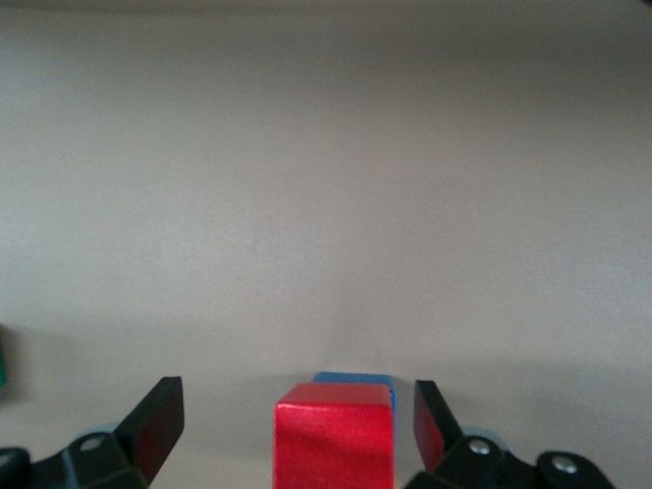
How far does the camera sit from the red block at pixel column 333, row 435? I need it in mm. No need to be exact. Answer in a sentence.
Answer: The photo places the red block at pixel column 333, row 435 at a depth of 176 mm.
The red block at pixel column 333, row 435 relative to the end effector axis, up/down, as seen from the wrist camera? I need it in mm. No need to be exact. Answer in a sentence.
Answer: In the gripper's frame, the red block at pixel column 333, row 435 sits relative to its pointing line, up or down, at 27 mm down.
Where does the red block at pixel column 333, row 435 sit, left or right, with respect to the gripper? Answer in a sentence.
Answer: With respect to the fingers, the red block at pixel column 333, row 435 is located on the right.
